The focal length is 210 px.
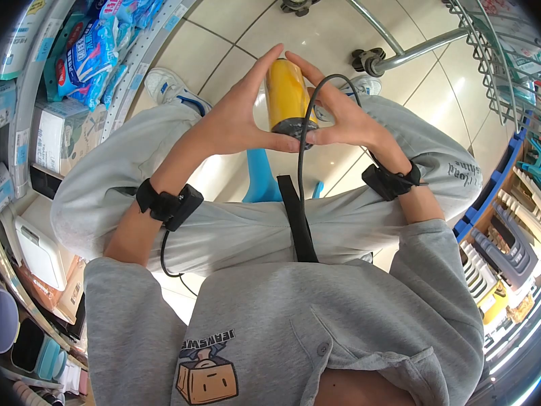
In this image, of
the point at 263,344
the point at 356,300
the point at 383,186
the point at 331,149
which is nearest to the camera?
the point at 263,344

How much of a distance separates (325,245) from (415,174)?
0.209m

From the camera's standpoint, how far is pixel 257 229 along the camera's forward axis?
34.9cm

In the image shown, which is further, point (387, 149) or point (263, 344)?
point (387, 149)

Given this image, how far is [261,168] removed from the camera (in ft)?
1.728

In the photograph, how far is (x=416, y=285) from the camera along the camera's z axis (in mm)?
223

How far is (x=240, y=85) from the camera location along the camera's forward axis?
0.709 feet

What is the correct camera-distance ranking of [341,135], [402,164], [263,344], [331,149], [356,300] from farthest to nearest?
[331,149] → [402,164] → [341,135] → [356,300] → [263,344]

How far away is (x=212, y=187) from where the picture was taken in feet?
2.427

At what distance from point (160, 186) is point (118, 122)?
450 millimetres

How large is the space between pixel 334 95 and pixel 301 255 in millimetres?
258

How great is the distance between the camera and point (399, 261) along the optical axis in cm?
29.0

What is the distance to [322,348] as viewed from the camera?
15.2 cm

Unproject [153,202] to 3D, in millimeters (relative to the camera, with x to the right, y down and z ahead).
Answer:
(-135, -1, 215)

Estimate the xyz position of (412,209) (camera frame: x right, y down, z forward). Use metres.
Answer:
(0.238, 0.010, 0.293)

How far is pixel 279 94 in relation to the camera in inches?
9.05

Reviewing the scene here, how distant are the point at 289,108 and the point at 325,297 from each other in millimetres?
223

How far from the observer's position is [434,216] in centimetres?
27.3

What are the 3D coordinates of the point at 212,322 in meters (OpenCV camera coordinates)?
(-0.063, 0.128, 0.191)

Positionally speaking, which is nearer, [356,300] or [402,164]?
[356,300]

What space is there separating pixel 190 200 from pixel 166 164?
0.067 metres

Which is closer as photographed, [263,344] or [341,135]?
[263,344]

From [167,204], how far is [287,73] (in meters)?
0.228
